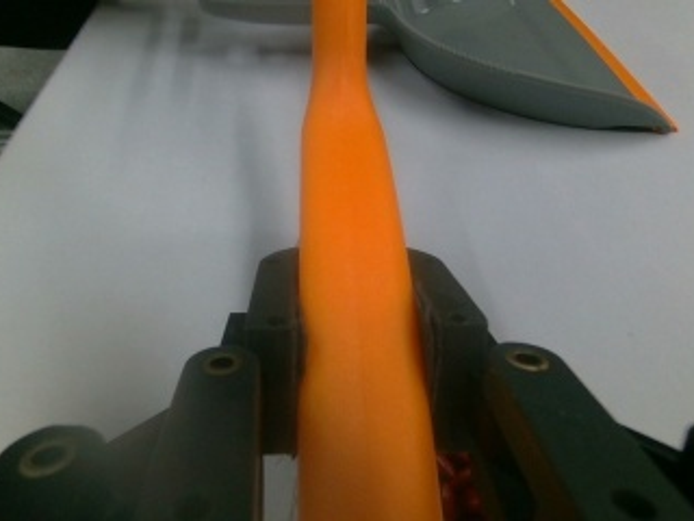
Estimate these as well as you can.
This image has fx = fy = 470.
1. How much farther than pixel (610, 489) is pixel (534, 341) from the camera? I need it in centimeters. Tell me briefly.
With pixel (610, 489) set to zero depth, pixel (534, 341) sits at 12.6 cm.
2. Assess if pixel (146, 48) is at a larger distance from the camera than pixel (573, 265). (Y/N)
Y
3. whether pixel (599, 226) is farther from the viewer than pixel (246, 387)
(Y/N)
Y
